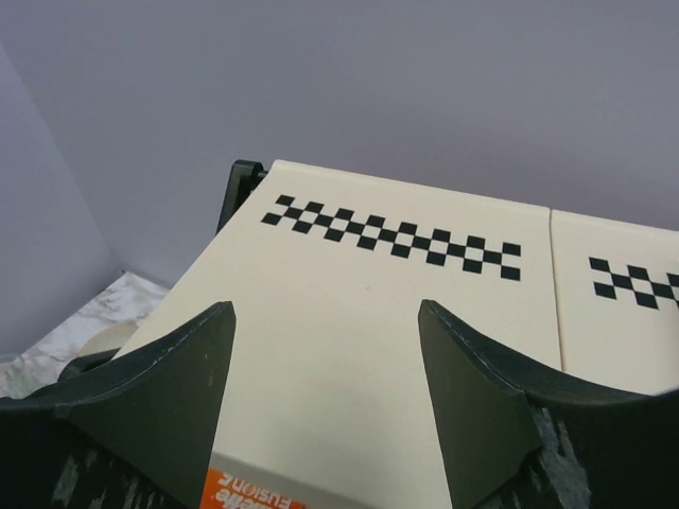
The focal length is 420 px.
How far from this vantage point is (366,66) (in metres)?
0.395

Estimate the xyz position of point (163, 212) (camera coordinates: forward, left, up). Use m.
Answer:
(0.696, 0.299, 0.074)

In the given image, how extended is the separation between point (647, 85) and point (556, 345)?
229 millimetres

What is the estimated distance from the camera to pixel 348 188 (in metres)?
0.340

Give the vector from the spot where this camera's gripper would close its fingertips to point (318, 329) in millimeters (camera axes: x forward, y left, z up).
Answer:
(87, 7, -21)

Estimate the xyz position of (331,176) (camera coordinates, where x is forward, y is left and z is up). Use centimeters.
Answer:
(35.0, 0.9, 6.7)

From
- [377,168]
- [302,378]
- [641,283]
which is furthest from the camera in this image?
[377,168]

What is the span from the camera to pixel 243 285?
258mm

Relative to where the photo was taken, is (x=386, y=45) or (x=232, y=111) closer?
(x=386, y=45)

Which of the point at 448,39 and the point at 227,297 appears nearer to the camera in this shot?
the point at 227,297

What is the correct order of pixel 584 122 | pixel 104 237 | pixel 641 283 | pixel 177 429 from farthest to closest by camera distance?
pixel 104 237 > pixel 584 122 > pixel 641 283 > pixel 177 429

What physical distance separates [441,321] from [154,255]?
0.781 metres

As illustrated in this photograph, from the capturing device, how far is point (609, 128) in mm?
343

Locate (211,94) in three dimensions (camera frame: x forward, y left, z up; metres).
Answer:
(0.501, 0.158, 0.196)

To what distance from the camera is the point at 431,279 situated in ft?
0.880

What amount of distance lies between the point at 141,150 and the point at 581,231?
59.1 centimetres

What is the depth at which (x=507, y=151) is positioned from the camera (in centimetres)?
39.2

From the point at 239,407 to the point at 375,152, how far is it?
0.328 metres

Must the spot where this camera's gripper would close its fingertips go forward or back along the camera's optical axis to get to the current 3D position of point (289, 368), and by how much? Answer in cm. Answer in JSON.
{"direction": "forward", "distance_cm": 6.7}

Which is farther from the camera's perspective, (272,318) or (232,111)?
(232,111)

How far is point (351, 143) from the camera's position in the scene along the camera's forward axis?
46.1cm

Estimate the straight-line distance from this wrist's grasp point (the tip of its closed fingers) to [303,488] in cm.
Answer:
8.5

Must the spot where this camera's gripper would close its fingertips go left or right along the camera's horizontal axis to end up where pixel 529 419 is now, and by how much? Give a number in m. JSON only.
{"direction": "right", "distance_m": 0.035}

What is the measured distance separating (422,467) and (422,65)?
327 millimetres

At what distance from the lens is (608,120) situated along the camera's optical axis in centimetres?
33.9

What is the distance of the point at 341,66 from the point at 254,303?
27.4 centimetres

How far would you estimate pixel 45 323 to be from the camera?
78.6 centimetres
